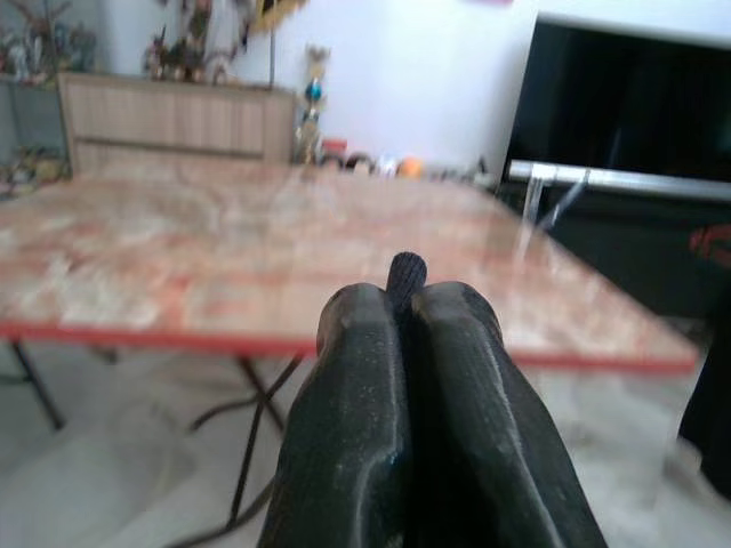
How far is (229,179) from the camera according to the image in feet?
3.220

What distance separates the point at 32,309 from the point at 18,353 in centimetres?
83.6

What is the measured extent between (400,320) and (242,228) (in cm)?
62.1

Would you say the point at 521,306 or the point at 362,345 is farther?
the point at 521,306

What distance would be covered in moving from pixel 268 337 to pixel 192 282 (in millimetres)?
136

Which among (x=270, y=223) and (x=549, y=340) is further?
(x=270, y=223)

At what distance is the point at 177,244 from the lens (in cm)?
59.9

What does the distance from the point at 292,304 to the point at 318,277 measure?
0.237 feet

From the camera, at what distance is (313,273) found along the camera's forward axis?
54.6 centimetres

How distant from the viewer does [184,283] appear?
0.494 m

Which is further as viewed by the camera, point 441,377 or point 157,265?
point 157,265

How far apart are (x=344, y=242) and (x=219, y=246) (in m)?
0.167

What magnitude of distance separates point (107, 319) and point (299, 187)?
23.37 inches

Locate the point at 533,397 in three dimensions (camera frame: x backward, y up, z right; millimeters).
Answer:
(-66, -17, 23)

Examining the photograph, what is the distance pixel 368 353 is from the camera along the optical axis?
0.068 metres

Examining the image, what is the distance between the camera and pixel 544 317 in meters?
0.488

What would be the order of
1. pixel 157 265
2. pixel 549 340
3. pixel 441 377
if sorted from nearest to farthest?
pixel 441 377 < pixel 549 340 < pixel 157 265

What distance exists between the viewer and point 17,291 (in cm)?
45.5

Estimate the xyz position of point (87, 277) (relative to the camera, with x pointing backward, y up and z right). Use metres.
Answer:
(-0.492, -0.002, -0.300)

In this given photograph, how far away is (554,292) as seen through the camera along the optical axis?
1.811 ft

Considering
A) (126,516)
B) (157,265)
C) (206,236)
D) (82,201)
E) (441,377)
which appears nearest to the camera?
(441,377)

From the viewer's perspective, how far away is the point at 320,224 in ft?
2.397

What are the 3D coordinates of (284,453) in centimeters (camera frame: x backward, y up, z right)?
(-6.4, -2.4, -1.2)
